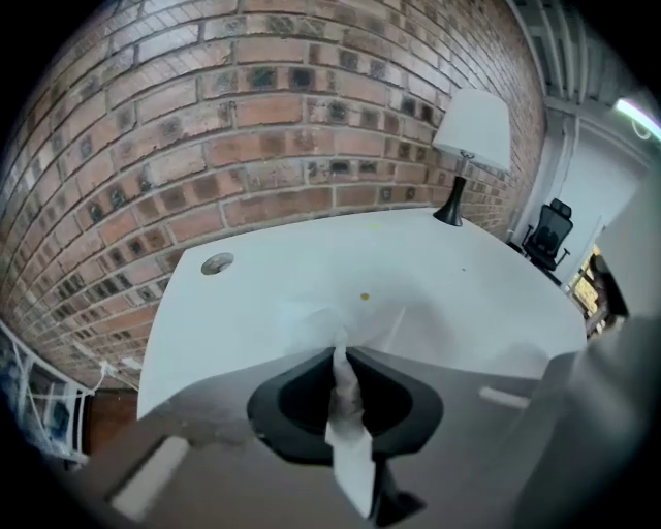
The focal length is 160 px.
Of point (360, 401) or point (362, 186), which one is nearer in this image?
point (360, 401)

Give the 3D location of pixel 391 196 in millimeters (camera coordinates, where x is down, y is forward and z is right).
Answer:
(-212, 409, 164)

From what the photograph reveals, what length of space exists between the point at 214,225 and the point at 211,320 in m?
0.215

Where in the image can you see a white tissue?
(349, 419)

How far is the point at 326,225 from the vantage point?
32.9cm

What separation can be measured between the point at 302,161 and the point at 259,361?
0.331 metres

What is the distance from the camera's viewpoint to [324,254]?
0.250m

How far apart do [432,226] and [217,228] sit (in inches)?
19.84

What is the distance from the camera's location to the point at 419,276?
21.7 centimetres

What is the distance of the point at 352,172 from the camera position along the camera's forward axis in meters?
0.322

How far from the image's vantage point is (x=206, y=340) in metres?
0.131

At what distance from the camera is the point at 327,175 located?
30.5 cm

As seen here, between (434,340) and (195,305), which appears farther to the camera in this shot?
(195,305)

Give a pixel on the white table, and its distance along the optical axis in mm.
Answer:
(454, 290), 196 mm

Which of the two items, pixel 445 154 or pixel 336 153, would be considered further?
pixel 445 154

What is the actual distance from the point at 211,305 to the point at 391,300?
22.8 cm

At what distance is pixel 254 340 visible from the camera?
0.457 feet

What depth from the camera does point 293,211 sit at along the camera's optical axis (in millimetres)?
325

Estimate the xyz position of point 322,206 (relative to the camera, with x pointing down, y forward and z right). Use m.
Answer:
(-0.150, 0.347, -0.027)
